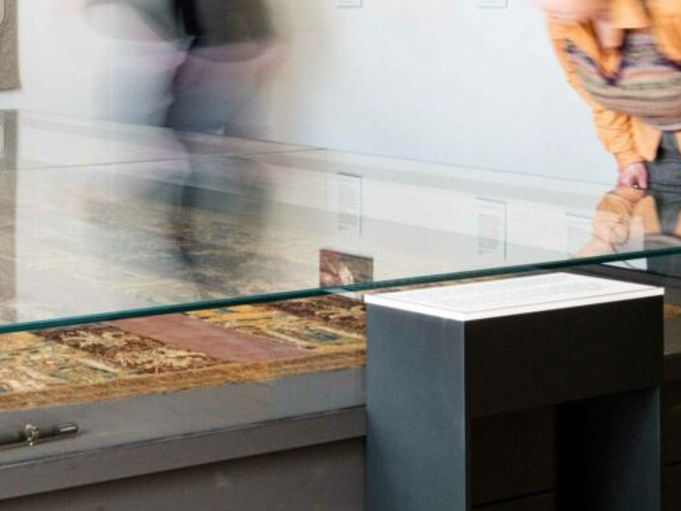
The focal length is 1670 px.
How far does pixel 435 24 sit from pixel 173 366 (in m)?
4.42

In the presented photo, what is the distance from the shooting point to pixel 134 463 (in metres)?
2.16

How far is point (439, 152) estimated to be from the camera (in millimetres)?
6648

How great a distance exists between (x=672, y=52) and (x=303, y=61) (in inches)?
152

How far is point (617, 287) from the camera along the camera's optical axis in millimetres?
2491

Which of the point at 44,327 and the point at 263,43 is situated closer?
the point at 44,327

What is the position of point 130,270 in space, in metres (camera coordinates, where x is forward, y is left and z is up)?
(2.30, 0.29, -0.02)

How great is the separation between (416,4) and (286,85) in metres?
0.91

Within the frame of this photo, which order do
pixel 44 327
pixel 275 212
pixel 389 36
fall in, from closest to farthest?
pixel 44 327 < pixel 275 212 < pixel 389 36

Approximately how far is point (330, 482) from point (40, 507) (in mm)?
467

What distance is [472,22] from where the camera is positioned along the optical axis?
6.44m

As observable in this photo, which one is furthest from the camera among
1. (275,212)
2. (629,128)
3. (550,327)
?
(629,128)

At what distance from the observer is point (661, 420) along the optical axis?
98.6 inches

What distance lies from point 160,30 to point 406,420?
5906mm

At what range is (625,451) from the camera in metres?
2.53

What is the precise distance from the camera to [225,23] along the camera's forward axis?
25.1ft

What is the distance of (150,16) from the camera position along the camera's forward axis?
26.5ft

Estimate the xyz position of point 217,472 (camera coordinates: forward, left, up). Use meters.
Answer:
(2.27, 0.17, -0.29)

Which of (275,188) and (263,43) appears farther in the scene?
(263,43)

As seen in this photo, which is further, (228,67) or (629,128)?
(228,67)

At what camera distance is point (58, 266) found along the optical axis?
232cm

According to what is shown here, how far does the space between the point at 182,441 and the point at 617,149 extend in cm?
189

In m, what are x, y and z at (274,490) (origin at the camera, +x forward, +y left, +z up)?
(2.34, 0.09, -0.32)
